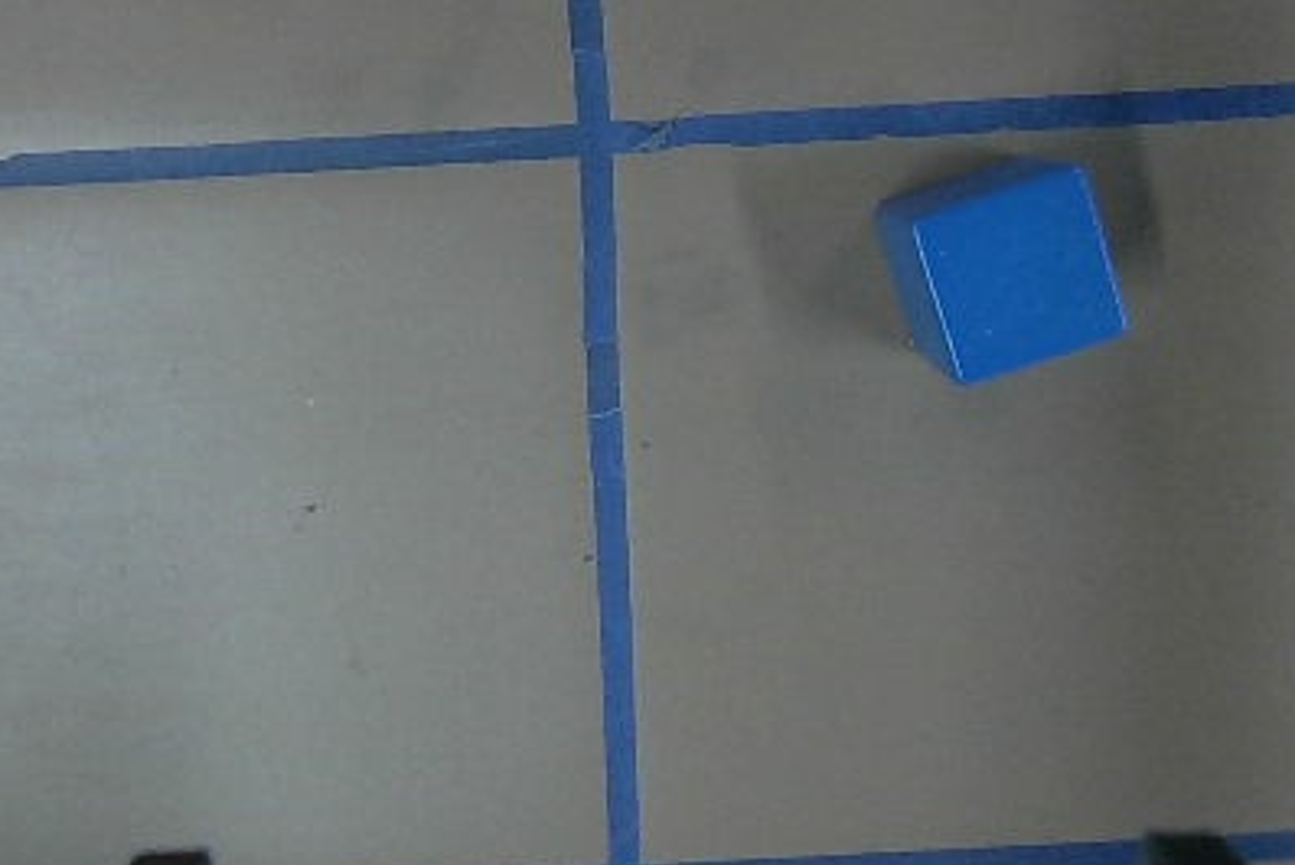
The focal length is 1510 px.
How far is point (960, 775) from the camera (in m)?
0.487
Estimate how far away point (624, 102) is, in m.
0.454
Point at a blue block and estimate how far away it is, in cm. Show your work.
Location: (999, 262)
Edges: (900, 300), (1102, 237)
Size in pixels = √((1102 − 900)² + (300 − 237)²) = 212 px
Physical size ≈ 5.9 cm
Depth = focal length × physical size ÷ size in pixels = 1510 × 5.9 ÷ 212 = 42.0 cm
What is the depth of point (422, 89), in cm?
45.3
